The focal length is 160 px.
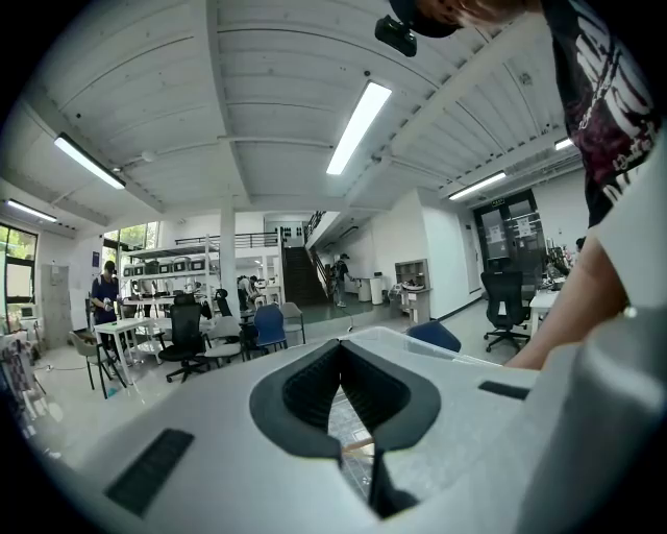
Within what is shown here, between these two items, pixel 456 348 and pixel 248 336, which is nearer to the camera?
pixel 456 348

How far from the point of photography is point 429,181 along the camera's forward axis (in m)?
2.656

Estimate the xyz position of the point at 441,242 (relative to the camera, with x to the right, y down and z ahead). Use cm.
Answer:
(220.9, -47.1, 288.9)

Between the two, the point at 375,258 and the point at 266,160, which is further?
the point at 375,258

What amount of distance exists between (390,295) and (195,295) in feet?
11.753

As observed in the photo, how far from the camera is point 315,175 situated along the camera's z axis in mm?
2380

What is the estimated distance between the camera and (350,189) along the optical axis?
2.901 m

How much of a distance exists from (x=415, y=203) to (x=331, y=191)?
5.622ft

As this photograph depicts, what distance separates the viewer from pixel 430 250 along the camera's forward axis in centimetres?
275.0

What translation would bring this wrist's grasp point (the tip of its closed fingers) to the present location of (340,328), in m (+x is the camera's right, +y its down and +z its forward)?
(0.096, 1.170, 2.816)

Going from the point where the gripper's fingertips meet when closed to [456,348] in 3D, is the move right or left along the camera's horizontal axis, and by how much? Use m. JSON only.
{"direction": "right", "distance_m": 0.770}

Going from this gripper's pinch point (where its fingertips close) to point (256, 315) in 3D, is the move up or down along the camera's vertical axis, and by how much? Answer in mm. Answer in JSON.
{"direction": "down", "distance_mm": 657}

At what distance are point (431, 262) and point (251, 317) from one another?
345.6cm

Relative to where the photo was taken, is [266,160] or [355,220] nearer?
[266,160]

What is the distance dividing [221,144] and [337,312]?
3446 mm

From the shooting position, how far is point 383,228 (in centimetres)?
385.5

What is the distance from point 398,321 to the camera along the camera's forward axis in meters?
3.007

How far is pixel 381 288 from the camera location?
3853 millimetres

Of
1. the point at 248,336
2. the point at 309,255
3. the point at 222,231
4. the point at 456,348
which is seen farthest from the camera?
the point at 309,255

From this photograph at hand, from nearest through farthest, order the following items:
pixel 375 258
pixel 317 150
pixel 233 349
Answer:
pixel 233 349
pixel 317 150
pixel 375 258

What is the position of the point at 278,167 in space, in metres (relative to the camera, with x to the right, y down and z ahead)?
(-0.827, -1.443, 2.029)

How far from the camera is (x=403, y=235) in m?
3.265

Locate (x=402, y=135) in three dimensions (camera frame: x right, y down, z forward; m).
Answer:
(0.802, -1.540, 1.460)

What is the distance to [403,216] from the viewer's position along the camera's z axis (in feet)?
10.531

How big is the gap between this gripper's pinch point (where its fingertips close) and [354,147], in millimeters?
1770

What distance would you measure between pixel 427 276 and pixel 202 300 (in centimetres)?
378.8

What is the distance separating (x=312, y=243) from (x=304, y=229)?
730mm
